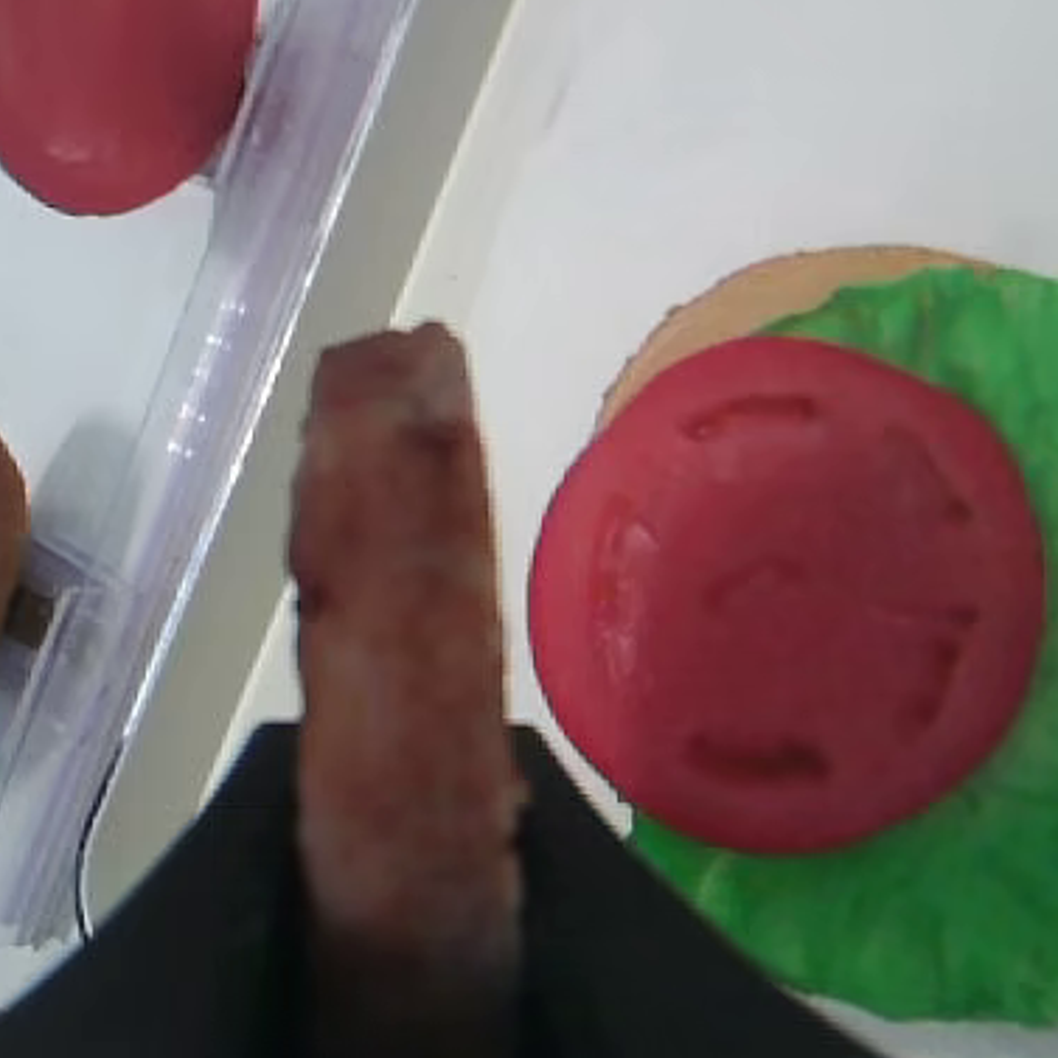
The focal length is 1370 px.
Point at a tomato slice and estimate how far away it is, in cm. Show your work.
Pixel: (787, 579)
Endpoints: (550, 505), (1022, 694)
Span in pixels = √((1022 − 550)² + (694 − 505)²) = 508 px
Actual span ≈ 7.9 cm
Distance from the camera = focal length × actual span ÷ span in pixels = 1370 × 7.9 ÷ 508 = 21.3 cm
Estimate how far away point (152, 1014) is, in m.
0.074
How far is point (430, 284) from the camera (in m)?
0.288
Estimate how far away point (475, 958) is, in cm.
8.5
